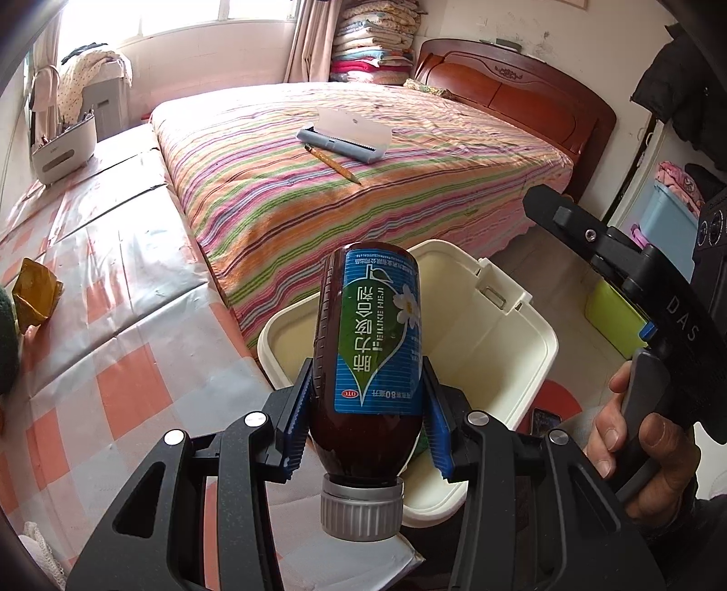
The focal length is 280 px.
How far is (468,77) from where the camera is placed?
1538 mm

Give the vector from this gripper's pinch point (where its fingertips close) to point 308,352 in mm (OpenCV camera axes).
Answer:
(-42, 5, 74)

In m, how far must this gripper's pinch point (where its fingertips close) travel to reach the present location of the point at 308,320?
0.08

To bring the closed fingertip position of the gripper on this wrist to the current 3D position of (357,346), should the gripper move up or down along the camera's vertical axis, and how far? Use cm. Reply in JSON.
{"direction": "up", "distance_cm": 2.0}

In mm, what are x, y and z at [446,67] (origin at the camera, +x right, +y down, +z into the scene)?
(661, -1870, 1616)

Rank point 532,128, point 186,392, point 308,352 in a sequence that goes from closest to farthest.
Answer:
point 186,392 → point 308,352 → point 532,128

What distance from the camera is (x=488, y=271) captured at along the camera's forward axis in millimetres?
267

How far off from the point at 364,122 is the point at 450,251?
28.0cm

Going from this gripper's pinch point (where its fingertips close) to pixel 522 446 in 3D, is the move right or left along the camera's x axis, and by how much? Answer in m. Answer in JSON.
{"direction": "right", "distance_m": 0.048}

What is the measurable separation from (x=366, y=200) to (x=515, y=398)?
0.28 metres

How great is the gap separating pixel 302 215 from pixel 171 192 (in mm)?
209

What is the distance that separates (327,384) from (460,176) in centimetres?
50.8

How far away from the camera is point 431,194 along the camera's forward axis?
42.9cm

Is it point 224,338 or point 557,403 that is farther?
point 557,403

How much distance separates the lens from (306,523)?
0.11 m

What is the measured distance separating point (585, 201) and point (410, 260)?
2.07 meters

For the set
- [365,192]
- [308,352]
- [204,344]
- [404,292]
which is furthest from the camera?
[365,192]

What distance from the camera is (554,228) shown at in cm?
10.1

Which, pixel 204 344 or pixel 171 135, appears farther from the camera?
pixel 171 135

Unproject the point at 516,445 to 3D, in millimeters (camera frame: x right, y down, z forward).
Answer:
(46, 44, 67)

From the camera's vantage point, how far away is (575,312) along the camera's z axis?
104.1 cm

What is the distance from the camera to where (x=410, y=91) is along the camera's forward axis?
1531mm

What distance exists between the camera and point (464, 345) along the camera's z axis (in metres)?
0.31

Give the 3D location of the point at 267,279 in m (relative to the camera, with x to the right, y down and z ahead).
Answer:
(-0.098, -0.020, 0.273)

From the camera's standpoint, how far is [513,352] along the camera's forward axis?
0.26m

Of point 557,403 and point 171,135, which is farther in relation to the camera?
point 171,135

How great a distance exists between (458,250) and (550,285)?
1165 mm
